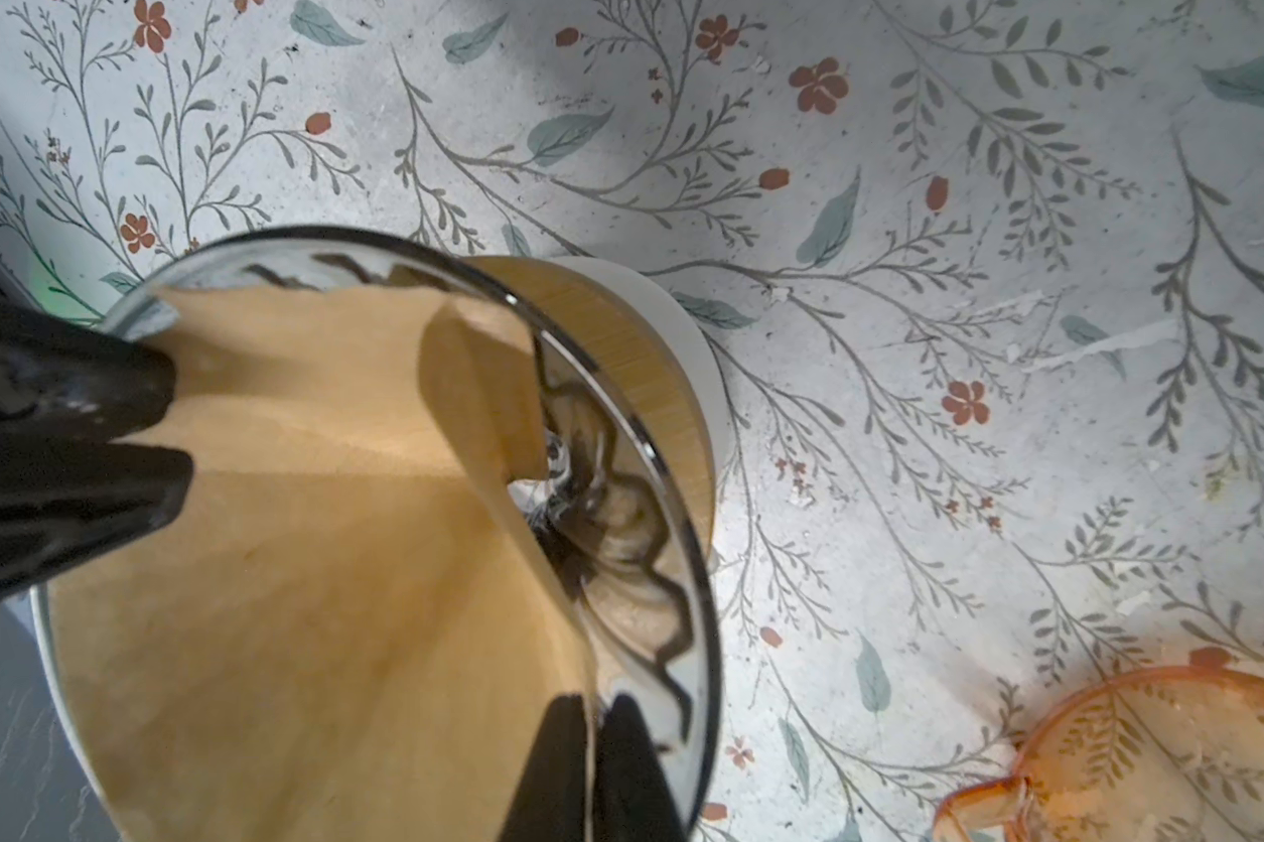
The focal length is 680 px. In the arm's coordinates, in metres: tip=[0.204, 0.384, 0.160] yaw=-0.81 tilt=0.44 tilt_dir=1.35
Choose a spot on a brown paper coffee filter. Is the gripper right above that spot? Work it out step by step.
Brown paper coffee filter: pixel (317, 657)
Spot straight below the gripper: (695, 454)
Error right in the picture ≈ -0.056 m
Error up in the picture ≈ -0.007 m
Picture right, in the arm's axes = (cos(yaw), sin(yaw)) = (cos(-0.81), sin(-0.81)) = (0.689, -0.724)
Picture up, in the arm's axes = (-sin(yaw), cos(yaw)) = (0.724, 0.689)
Move = error right × picture right + error up × picture up = -0.056 × (0.689, -0.724) + (-0.007) × (0.724, 0.689) = (-0.044, 0.036) m
Target = tip + move = (0.204, 0.384) + (-0.044, 0.036) = (0.160, 0.420) m
Length of the move = √((-0.044)² + 0.036²) = 0.057 m
Lined up (within 0.02 m)? 0.057 ≥ 0.02, so no
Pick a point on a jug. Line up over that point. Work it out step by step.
Jug: pixel (1210, 821)
Spot straight below the gripper: (695, 454)
Error right in the picture ≈ 0.164 m
Error up in the picture ≈ -0.101 m
Picture right, in the arm's axes = (cos(yaw), sin(yaw)) = (cos(-0.81), sin(-0.81)) = (0.689, -0.724)
Picture up, in the arm's axes = (-sin(yaw), cos(yaw)) = (0.724, 0.689)
Move = error right × picture right + error up × picture up = 0.164 × (0.689, -0.724) + (-0.101) × (0.724, 0.689) = (0.040, -0.188) m
Target = tip + move = (0.204, 0.384) + (0.040, -0.188) = (0.244, 0.196) m
Length of the move = √(0.040² + (-0.188)²) = 0.192 m
Lined up before the move (within 0.02 m)? 0.192 ≥ 0.02, so no
